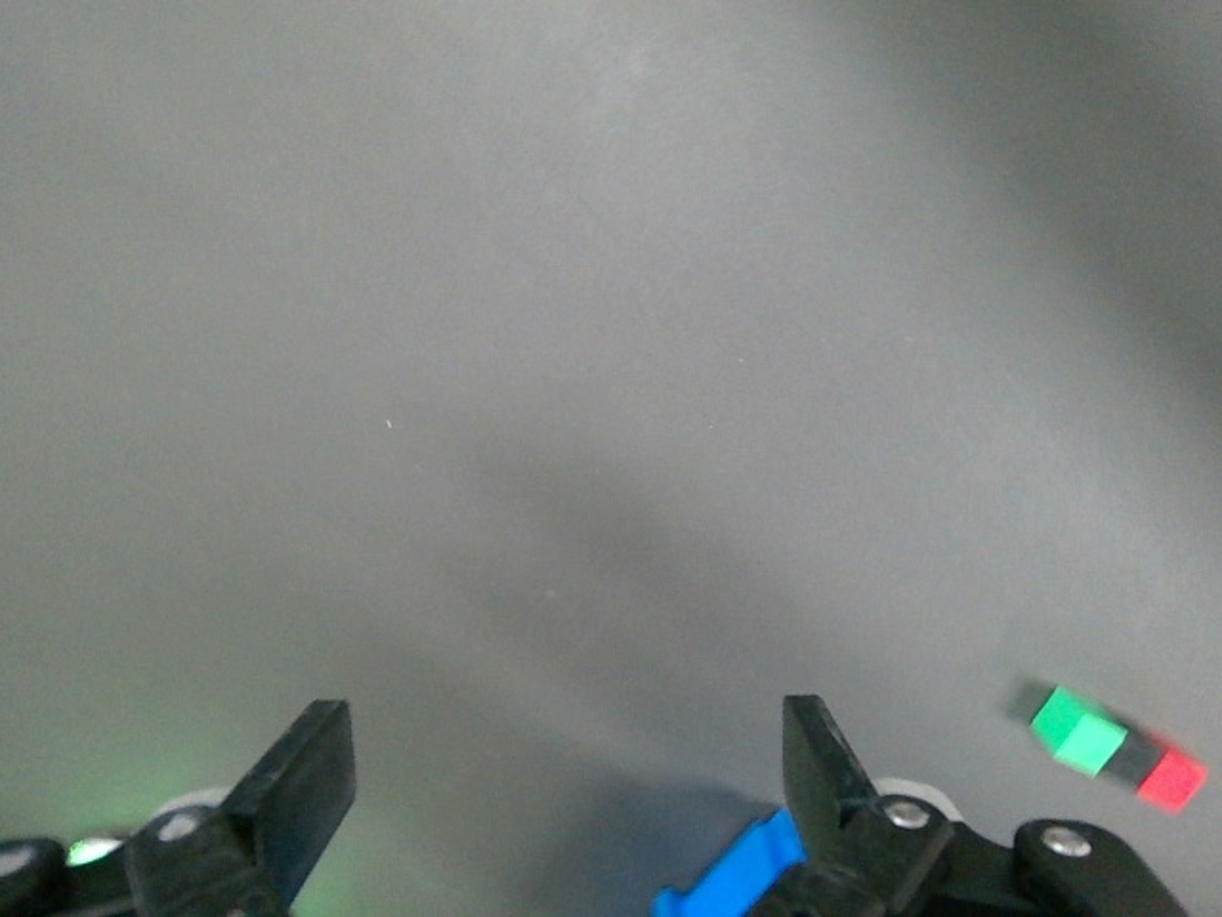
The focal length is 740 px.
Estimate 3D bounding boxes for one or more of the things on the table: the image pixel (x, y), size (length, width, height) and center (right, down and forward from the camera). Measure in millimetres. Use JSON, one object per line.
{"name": "green cube", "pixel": [1075, 730], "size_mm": [55, 44, 17], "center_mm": [338, 198, 526]}

